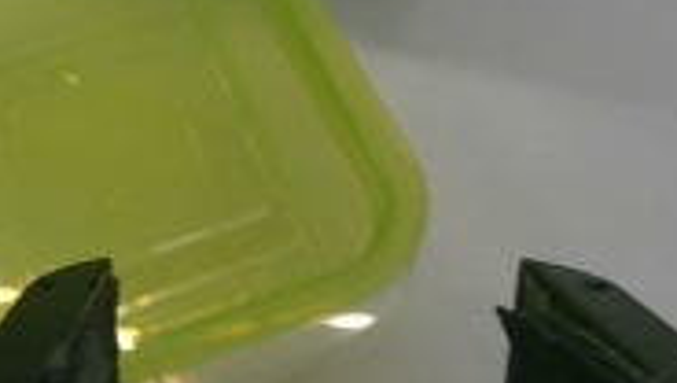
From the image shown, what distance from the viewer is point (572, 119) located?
0.727 feet

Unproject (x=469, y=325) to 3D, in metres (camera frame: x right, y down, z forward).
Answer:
(0.030, 0.031, 0.187)

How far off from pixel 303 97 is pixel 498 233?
0.201 feet

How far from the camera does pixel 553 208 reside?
206 mm

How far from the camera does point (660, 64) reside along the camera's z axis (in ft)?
0.76

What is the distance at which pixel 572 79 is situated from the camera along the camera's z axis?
230mm

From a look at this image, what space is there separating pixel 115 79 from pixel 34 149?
0.03 m

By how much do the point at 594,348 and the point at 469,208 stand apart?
0.12 meters

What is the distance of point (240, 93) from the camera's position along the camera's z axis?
0.22 metres

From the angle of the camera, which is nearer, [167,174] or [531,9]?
[167,174]

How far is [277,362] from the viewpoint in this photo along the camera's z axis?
17.8 cm

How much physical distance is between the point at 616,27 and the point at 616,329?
174mm

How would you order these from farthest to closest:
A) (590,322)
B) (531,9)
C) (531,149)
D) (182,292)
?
(531,9) > (531,149) > (182,292) > (590,322)

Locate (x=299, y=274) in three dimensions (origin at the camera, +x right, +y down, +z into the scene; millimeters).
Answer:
(-10, 20, 193)

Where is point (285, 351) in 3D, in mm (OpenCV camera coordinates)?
(-12, 36, 178)

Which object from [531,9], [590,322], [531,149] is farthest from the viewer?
[531,9]

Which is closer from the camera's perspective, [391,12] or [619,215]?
[619,215]

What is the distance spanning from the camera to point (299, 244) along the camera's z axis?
7.78 inches

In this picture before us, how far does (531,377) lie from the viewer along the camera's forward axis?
9.5cm

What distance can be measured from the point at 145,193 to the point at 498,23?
0.11 m

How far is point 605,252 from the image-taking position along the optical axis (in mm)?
199

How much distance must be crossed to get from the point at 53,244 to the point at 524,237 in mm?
117
